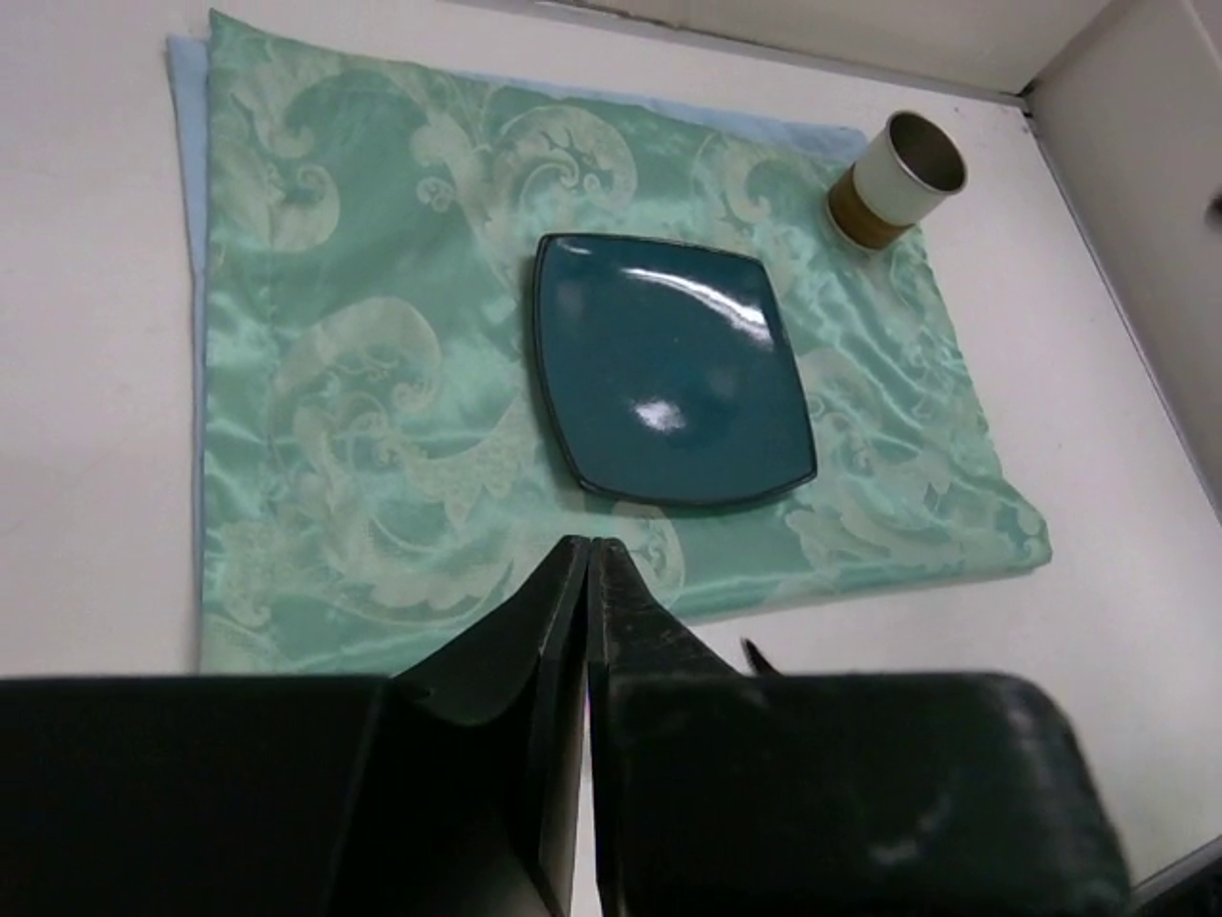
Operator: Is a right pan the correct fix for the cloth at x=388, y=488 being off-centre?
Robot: no
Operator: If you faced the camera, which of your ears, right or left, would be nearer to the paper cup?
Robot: left
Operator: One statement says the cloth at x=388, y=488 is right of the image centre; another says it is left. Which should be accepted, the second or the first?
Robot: the second
